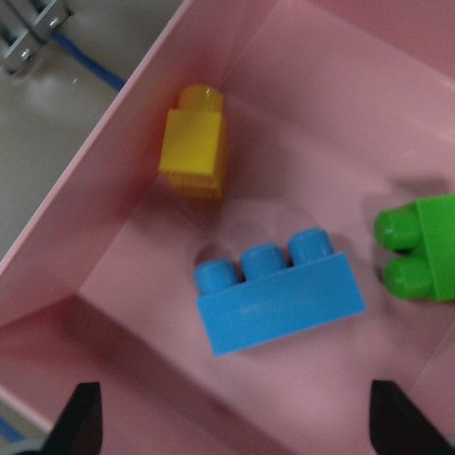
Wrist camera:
Check whether the green block @ <440, 232> sits less than 14 inches away from the jaw tips. Format: JSON
Answer: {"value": true}
